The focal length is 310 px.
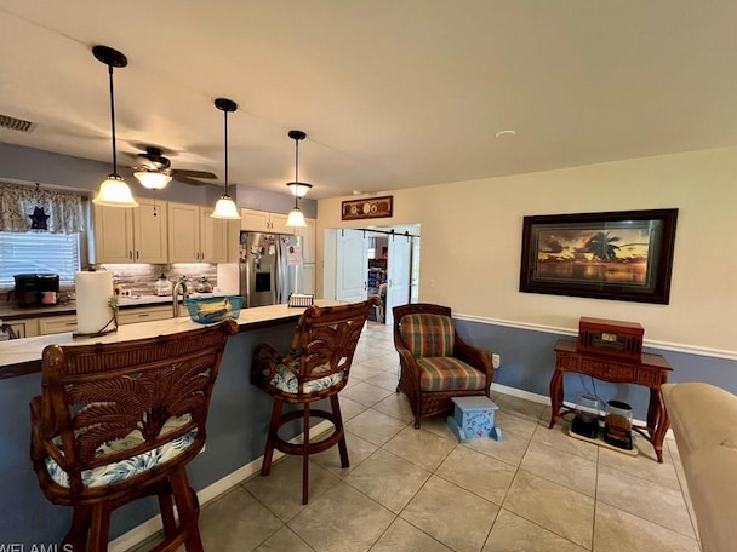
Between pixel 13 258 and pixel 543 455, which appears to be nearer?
pixel 543 455

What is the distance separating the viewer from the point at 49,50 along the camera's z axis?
146cm

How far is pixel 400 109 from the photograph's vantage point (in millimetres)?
1963

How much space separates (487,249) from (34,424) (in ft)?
12.0

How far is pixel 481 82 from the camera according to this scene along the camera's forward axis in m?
1.64

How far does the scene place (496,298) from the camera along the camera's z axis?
3.53 metres

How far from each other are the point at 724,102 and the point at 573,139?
0.77 m

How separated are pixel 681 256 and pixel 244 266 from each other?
4.71 metres

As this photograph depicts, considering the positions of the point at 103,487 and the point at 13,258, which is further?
the point at 13,258

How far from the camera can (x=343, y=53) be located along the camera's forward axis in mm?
1433

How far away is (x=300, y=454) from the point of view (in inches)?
71.8

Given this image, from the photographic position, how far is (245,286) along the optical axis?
4.28 meters

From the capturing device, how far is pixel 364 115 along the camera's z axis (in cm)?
206

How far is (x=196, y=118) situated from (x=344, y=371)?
2.03m

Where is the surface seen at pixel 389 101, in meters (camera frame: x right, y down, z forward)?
(0.13, -1.06, 1.86)

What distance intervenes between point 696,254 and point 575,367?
1351 millimetres

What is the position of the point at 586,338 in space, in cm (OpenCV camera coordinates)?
(193, 55, 271)

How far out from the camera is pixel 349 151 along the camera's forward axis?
278 cm

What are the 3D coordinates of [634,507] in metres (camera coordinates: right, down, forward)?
(1.65, 1.44, 1.89)

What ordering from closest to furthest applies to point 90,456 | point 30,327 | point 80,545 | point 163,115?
point 90,456, point 80,545, point 163,115, point 30,327

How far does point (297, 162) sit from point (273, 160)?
0.86 ft

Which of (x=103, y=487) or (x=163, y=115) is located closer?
(x=103, y=487)

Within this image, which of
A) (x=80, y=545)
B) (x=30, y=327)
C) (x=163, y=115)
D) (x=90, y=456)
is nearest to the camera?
(x=90, y=456)
